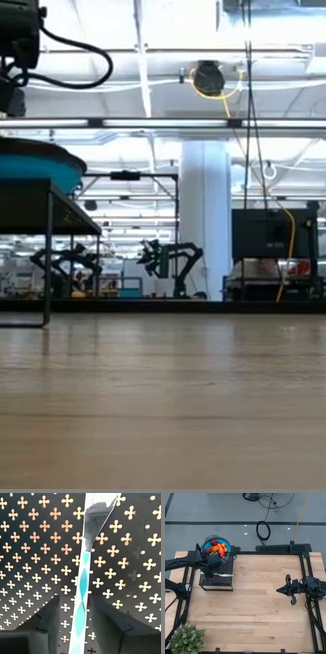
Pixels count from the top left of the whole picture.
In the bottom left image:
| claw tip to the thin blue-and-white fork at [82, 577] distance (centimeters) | 2 |
